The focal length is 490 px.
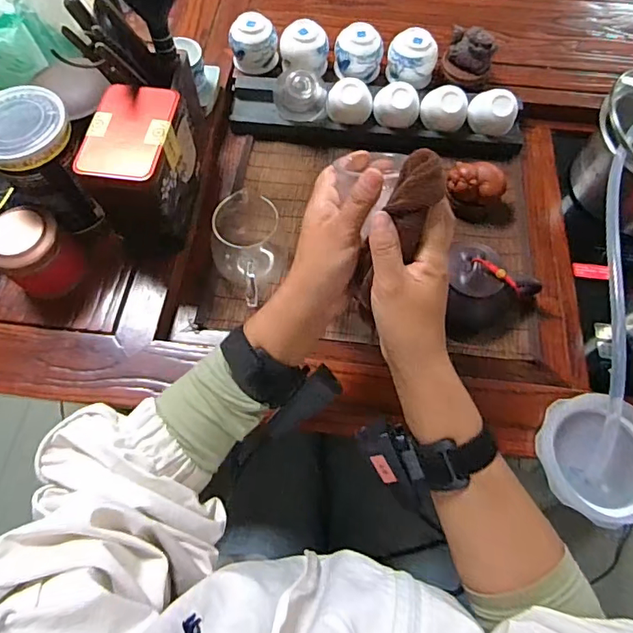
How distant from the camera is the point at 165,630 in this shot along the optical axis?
28.2 cm

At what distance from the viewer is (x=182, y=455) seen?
1.269 ft

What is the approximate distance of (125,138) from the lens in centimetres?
44.6

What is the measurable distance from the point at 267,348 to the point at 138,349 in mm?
192

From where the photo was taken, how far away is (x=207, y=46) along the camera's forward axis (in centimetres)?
68.2

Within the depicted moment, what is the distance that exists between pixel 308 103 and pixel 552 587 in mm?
559

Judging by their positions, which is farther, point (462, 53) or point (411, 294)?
point (462, 53)

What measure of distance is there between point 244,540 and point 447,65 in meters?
0.728

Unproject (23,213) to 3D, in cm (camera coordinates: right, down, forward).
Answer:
(-29.4, -10.6, 47.5)

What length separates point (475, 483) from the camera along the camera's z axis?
37.9 cm

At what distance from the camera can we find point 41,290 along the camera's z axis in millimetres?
537

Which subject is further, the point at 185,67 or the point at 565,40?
the point at 565,40

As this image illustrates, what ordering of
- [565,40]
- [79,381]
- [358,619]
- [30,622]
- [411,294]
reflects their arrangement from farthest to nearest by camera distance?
1. [565,40]
2. [79,381]
3. [411,294]
4. [358,619]
5. [30,622]

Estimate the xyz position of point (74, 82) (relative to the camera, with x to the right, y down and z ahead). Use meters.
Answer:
(-0.275, -0.268, 0.516)

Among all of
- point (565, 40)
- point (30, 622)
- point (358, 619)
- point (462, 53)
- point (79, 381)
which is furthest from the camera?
point (565, 40)

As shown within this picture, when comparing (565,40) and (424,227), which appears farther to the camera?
(565,40)

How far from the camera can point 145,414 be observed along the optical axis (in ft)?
1.303

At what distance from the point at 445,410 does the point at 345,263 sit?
0.128 m

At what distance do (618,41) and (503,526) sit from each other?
2.412ft

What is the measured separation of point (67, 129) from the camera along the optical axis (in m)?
0.450

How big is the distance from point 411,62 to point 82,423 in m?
0.566

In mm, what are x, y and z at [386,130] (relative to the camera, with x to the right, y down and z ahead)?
(94, -255, 630)

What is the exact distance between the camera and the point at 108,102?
0.462 meters
